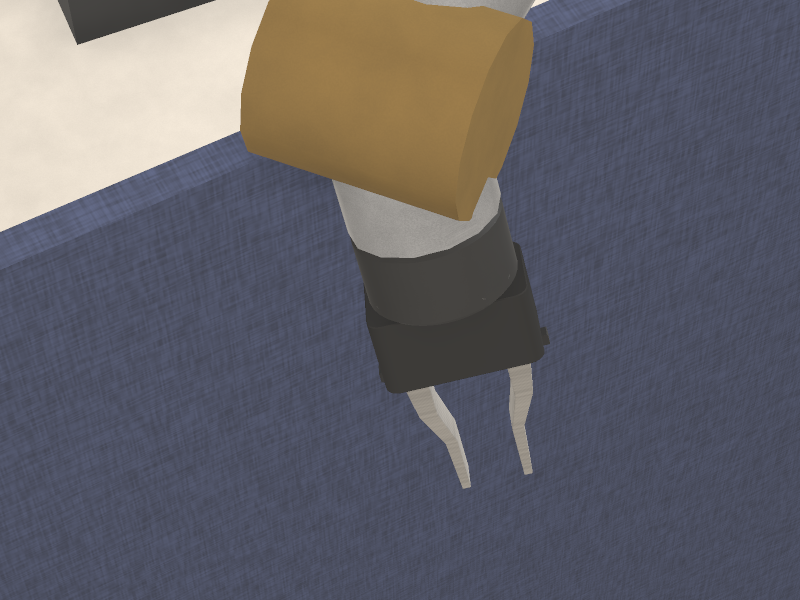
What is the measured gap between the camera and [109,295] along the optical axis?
1.08 meters

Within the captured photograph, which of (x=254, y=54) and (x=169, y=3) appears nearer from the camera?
(x=254, y=54)

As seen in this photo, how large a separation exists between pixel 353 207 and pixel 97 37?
525 millimetres

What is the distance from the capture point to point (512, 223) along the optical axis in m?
1.22

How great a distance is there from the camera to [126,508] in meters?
1.25

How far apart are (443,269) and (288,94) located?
114mm

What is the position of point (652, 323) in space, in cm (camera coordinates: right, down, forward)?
(15.8, 1.5, 139.3)

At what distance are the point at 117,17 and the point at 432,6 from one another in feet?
1.80

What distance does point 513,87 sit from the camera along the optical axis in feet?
3.36

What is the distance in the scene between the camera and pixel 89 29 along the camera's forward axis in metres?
1.50

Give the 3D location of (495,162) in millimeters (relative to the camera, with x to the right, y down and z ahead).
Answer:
(45, -64, 1040)

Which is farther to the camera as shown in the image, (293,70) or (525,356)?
(525,356)

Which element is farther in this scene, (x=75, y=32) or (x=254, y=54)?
(x=75, y=32)

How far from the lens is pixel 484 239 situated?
1040 mm

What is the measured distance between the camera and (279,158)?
1.02 metres

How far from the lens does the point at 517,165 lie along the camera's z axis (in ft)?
3.86

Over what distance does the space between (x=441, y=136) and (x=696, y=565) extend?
2.794ft

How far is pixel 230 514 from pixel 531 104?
0.33 metres

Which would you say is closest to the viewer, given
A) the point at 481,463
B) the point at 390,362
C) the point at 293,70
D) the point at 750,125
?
the point at 293,70

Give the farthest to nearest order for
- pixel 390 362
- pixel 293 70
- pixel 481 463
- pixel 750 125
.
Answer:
pixel 481 463
pixel 750 125
pixel 390 362
pixel 293 70

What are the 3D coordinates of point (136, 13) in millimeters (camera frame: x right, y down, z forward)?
(-178, -193, 1502)

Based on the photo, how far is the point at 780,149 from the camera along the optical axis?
1.30m

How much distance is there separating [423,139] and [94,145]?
52.6cm
